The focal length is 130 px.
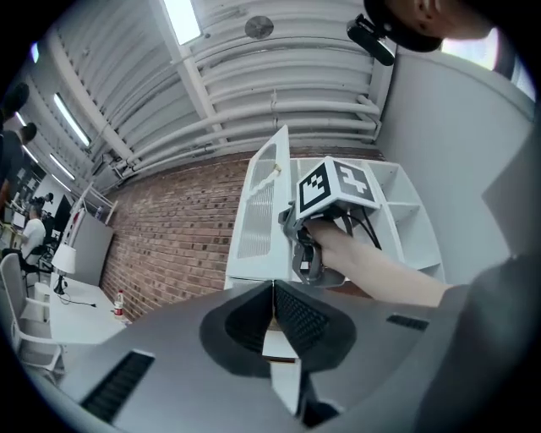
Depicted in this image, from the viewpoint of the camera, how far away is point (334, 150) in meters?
1.171

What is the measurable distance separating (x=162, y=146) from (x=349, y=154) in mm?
2268

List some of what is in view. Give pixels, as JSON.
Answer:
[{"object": "door", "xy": [260, 211]}]

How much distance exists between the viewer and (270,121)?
1037 millimetres

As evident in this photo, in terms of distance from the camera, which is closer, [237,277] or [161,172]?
[237,277]

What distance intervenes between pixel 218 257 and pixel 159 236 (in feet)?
2.372

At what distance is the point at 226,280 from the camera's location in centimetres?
43.3

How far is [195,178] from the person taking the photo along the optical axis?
127.3 cm

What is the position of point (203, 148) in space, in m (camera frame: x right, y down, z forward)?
(-0.784, -0.783, 1.274)

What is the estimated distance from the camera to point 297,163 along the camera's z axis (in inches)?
26.73

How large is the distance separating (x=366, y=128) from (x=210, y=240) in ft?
5.508

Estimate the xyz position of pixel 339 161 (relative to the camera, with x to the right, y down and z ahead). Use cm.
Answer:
(8.5, -6.9, 14.2)

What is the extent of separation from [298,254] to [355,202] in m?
0.108

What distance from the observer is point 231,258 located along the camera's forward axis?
447 millimetres

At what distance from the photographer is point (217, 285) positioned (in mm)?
707

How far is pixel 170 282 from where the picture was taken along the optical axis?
744 millimetres

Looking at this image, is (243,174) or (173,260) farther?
(243,174)

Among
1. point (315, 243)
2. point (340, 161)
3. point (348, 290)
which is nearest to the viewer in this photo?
point (340, 161)
